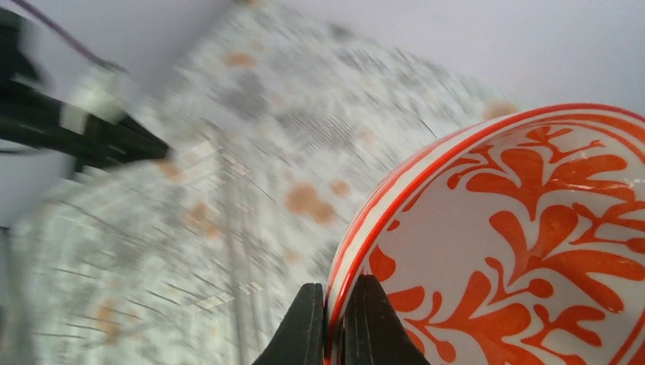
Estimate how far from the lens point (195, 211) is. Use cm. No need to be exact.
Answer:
approx. 50 cm
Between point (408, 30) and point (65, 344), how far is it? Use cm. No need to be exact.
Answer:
approx. 68 cm
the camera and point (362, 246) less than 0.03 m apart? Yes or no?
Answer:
no
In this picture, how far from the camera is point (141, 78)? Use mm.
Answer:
approx. 725 mm
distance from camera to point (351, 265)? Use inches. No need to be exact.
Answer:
approx. 3 in
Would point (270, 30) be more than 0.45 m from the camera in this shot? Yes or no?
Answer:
yes
